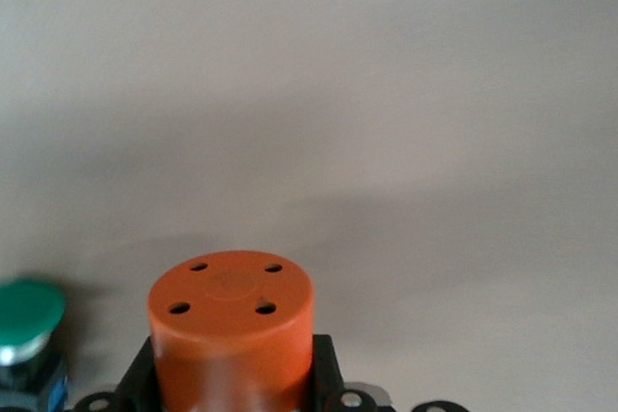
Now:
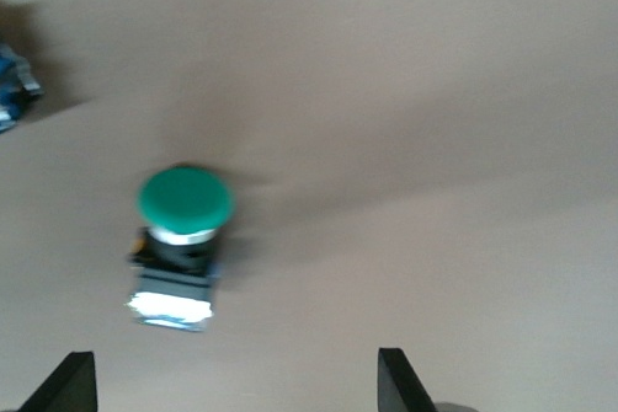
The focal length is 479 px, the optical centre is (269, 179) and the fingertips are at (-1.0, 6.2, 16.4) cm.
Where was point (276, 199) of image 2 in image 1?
[124, 309]
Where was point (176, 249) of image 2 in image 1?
[0, 368]
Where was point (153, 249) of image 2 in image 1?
out of view
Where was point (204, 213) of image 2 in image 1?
[28, 326]
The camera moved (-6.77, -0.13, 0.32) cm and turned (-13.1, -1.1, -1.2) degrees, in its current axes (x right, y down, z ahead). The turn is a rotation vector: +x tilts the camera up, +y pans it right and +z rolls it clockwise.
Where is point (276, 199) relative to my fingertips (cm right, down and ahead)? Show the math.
Match in image 1: (124, 309)
Lens distortion: small
With the camera's turn undone = (124, 309) rotated by (13.1, 1.1, 1.2) degrees = (137, 193)
Parallax in x = 137 - 276 = -139 px
Pixels from centre = 137 - 269 = -132 px
Depth = (focal length * move right - pixels from centre * move ahead) / parallax = (479 * (-6.77) - (-132) * 0.32) / (-139) = (-3242.83 - (-42.24)) / (-139) = -3200.59 / (-139) = 23.0 cm
Right of the camera = (x - centre x) * depth / focal length = (276 - 269) * 23.0 / 479 = 0.3 cm
Down from the camera = (y - centre y) * depth / focal length = (199 - 179) * 23.0 / 479 = 1.0 cm
From the fingertips = (right, down, depth) - fingertips = (0.3, 1.0, 23.0) - (-1.0, 6.2, 16.4) = (1.3, -5.2, 6.6) cm
If I closed now, would that point be between the fingertips? no
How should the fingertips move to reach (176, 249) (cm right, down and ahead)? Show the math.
Match in image 1: (0, 368)
Lens distortion: small
With the camera's turn undone = (0, 368) rotated by (13.1, 1.1, 1.2) degrees = (25, 244)
Parallax in x = 25 - 176 = -151 px
Pixels from centre = 25 - 269 = -244 px
Depth = (focal length * move right - pixels from centre * move ahead) / parallax = (479 * (-6.77) - (-244) * 0.32) / (-151) = (-3242.83 - (-78.08)) / (-151) = -3164.75 / (-151) = 21.0 cm
Right of the camera = (x - centre x) * depth / focal length = (176 - 269) * 21.0 / 479 = -4.1 cm
Down from the camera = (y - centre y) * depth / focal length = (249 - 179) * 21.0 / 479 = 3.1 cm
From the fingertips = (right, down, depth) - fingertips = (-4.1, 3.1, 21.0) - (-1.0, 6.2, 16.4) = (-3.1, -3.1, 4.6) cm
If I closed now, would that point be between the fingertips? no
